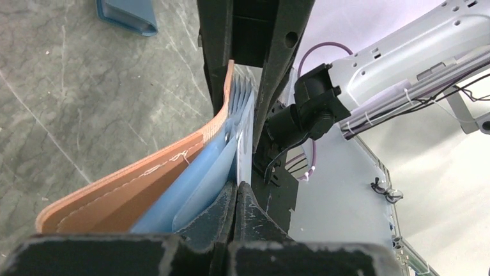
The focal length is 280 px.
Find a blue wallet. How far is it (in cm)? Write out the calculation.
Position in the image: (126, 15)
Endpoints: (100, 18), (155, 18)
Span in the image = 155 - 100 = 55 px
Actual span: about 6.9 cm
Distance from the camera = focal length * actual span / span in the image = 280 * 6.9 / 55 = 35.1 cm
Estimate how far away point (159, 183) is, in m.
0.107
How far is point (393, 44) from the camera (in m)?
0.350
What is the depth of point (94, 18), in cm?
33.8
